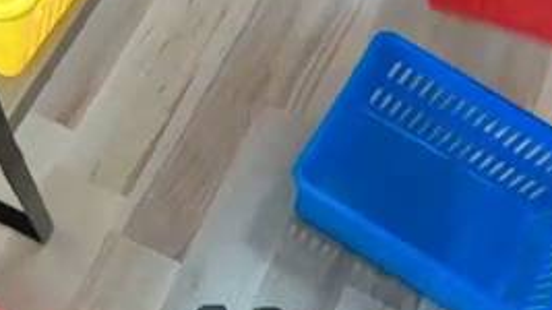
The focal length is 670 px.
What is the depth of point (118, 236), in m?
0.376
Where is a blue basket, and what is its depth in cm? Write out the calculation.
Position in the image: (445, 184)
Edges: (407, 282), (515, 106)
Size in the image = √((515 − 407)² + (282 − 106)²) = 206 px
Actual size ≈ 11.6 cm
Depth = focal length × actual size / size in the image = 670 × 11.6 / 206 = 37.7 cm
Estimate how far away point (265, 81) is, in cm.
42.3
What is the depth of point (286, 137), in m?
0.411
